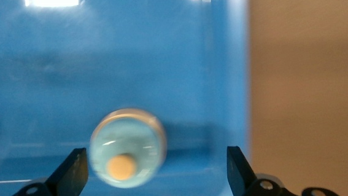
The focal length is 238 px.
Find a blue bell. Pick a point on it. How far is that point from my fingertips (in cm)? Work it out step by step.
Where the fingertips would meet: at (156, 151), depth ≈ 16.4 cm
Blue bell: at (128, 148), depth ≈ 18.3 cm
Ahead = object depth - fingertip depth = 18.3 - 16.4 = 1.9 cm
Right of the fingertips ≈ -2.4 cm
Down from the fingertips ≈ 0.5 cm
Straight-line distance = √(ahead² + right² + down²) = √(1.9² + (-2.4)² + 0.5²) = 3.1 cm
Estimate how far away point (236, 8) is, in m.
0.174
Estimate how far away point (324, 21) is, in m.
0.206
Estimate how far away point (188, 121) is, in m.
0.217
